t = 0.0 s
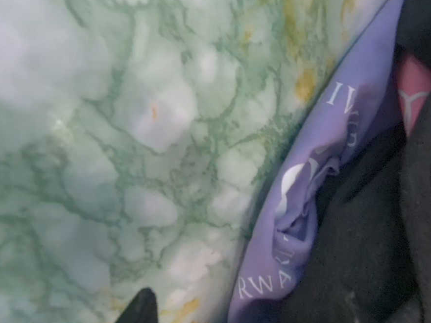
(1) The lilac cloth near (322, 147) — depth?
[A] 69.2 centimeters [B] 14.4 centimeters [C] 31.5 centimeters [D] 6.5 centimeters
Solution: B
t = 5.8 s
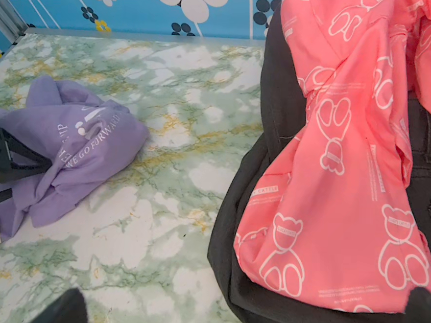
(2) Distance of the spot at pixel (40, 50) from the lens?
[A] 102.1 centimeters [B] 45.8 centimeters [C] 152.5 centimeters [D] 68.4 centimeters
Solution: D
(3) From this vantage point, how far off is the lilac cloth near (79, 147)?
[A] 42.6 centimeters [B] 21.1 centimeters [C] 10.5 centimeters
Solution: A
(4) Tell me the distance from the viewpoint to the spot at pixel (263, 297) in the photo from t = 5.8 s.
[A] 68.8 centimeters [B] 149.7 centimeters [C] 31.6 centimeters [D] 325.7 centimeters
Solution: C
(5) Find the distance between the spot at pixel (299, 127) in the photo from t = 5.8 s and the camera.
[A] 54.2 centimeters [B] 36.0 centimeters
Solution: B
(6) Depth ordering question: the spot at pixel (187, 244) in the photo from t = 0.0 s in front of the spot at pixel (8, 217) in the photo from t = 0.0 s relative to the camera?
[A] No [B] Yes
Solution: A
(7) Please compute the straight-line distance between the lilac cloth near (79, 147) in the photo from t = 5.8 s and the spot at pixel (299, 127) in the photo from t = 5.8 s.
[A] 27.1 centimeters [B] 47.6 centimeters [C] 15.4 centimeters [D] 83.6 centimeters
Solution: A
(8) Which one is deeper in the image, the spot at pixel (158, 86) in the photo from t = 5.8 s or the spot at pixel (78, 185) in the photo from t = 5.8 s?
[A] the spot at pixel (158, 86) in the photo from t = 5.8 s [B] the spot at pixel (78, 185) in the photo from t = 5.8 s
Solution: A
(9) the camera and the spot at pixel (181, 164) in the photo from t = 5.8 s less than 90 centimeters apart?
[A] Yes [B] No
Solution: A
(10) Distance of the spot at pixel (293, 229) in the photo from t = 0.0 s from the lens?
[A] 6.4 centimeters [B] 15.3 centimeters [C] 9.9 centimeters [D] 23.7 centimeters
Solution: B
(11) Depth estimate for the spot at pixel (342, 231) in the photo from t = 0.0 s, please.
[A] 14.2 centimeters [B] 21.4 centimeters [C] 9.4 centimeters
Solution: A
